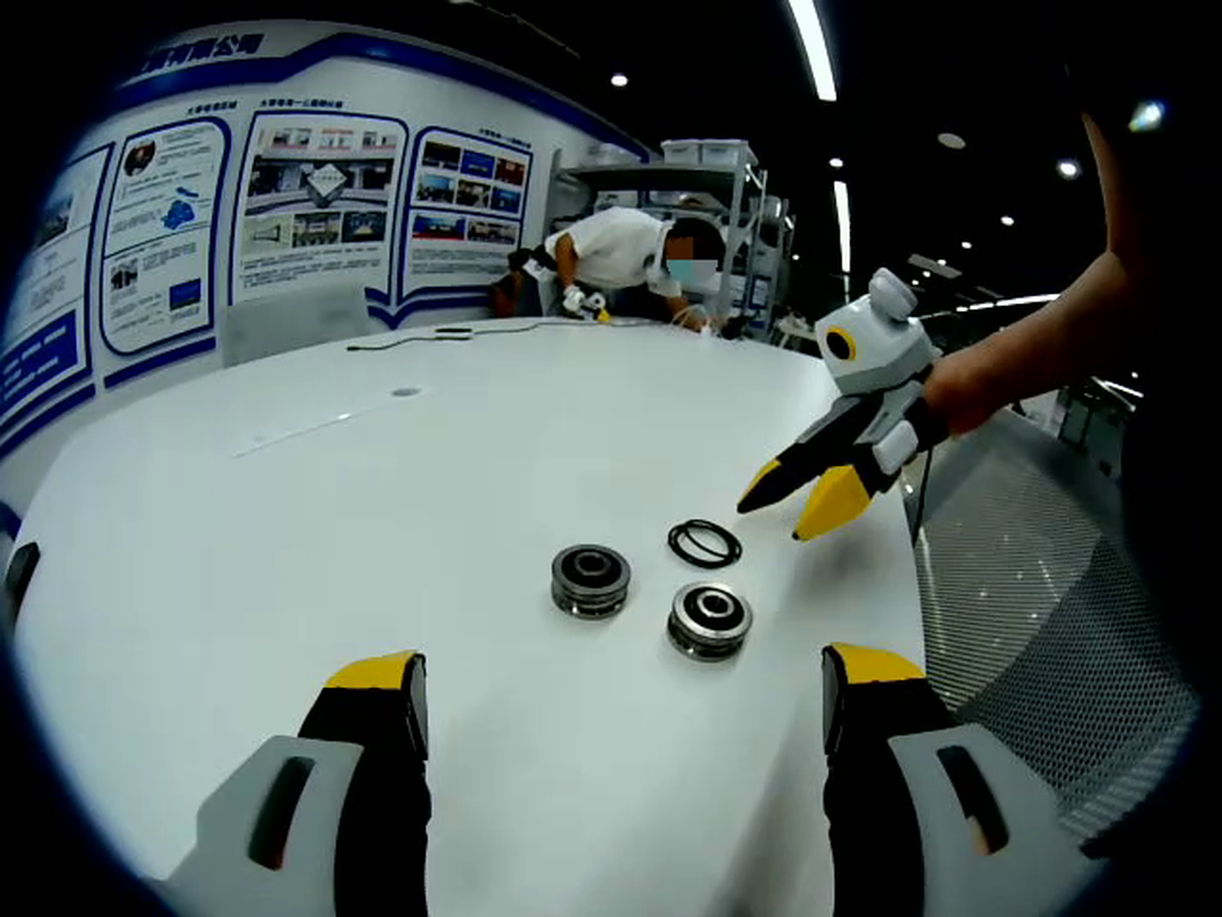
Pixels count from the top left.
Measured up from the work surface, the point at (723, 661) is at 0 millimeters.
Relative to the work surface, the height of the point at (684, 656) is 0 millimeters.
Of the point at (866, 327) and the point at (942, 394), the point at (942, 394) is lower.
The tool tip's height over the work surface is 57 millimeters.
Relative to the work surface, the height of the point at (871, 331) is 162 millimeters.
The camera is 160 millimeters above the work surface.
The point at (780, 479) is 37 millimeters above the work surface.
